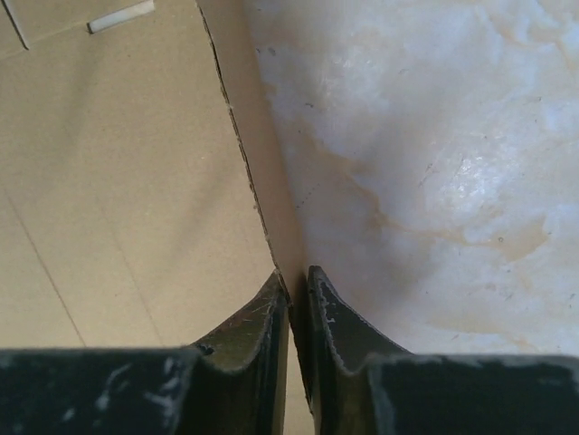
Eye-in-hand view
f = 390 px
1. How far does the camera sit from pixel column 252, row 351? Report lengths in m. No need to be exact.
I'd say 0.07m.
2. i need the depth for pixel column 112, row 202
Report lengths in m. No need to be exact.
0.18m or so.
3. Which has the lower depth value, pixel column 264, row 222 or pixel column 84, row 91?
Pixel column 264, row 222 is in front.
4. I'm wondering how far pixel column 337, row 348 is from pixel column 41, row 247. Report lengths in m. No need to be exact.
Best guess: 0.19m.
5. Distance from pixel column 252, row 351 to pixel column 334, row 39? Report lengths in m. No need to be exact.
Best guess: 0.10m.
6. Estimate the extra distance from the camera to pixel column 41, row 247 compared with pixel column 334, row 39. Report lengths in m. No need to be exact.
Pixel column 41, row 247 is 0.08m farther back.
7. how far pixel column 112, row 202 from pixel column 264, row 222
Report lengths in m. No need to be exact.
My estimate is 0.08m.
